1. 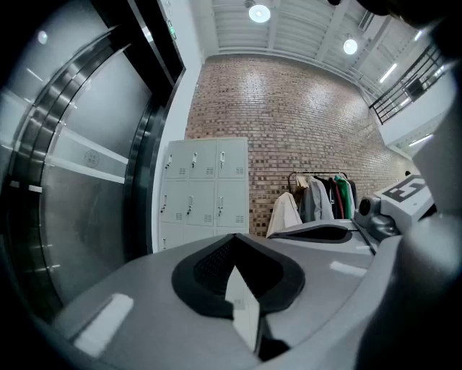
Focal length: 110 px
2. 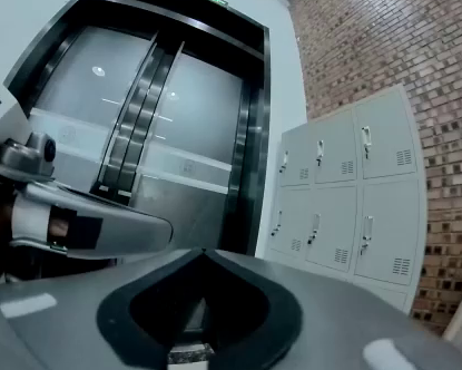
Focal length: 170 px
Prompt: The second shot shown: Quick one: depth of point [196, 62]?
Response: approx. 1.29 m

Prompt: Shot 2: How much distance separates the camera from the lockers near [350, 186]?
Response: approx. 0.80 m

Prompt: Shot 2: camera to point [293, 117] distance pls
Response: approx. 1.53 m

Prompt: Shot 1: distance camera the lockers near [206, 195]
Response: approx. 1.02 m

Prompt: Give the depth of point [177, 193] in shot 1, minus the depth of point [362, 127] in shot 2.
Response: 0.26 m

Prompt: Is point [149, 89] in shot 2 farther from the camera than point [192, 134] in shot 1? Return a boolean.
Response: false

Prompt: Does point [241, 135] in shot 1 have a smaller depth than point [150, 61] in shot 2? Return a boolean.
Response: false

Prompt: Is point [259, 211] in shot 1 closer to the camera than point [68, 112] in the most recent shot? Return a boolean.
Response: false

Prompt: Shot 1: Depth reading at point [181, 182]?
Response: approx. 1.05 m

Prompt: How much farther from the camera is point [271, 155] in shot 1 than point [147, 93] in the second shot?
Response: 0.46 m

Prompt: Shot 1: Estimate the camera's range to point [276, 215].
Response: approx. 1.10 m

